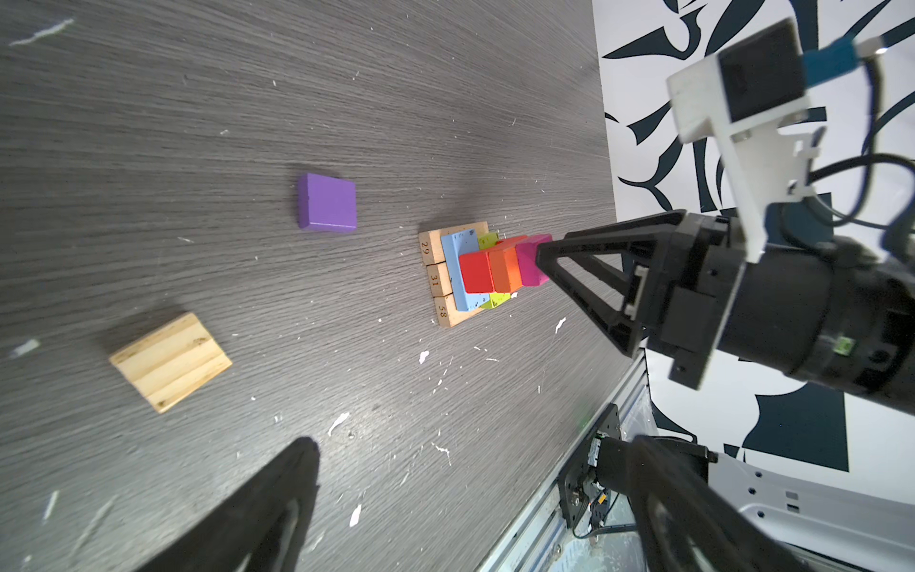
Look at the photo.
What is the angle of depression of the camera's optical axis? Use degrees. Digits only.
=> 45
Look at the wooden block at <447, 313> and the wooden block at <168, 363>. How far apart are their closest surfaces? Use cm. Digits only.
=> 14.3
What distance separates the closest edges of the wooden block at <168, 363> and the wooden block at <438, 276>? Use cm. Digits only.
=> 14.2
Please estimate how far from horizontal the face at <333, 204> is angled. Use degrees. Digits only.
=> 1
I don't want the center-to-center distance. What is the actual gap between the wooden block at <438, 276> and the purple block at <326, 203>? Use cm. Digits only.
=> 7.2
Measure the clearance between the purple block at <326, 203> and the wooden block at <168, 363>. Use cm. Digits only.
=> 6.7
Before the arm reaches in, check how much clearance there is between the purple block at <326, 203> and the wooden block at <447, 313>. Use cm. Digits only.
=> 8.9
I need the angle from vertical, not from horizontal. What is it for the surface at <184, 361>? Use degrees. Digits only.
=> 90
